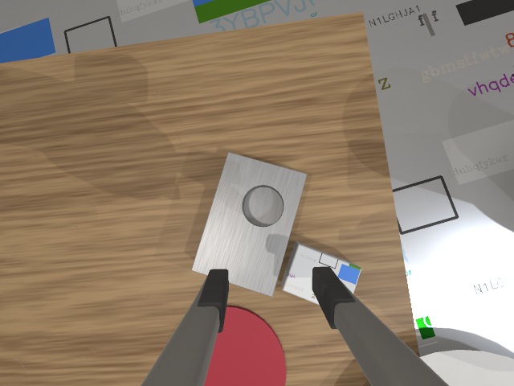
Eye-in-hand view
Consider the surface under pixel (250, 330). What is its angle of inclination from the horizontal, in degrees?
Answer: ~0°.
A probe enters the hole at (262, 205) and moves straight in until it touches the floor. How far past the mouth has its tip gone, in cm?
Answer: ~1.4 centimetres.
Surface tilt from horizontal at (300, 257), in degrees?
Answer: ~0°.
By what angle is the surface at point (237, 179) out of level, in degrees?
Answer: ~0°.
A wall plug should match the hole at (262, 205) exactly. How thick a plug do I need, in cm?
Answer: ~3.4 centimetres.
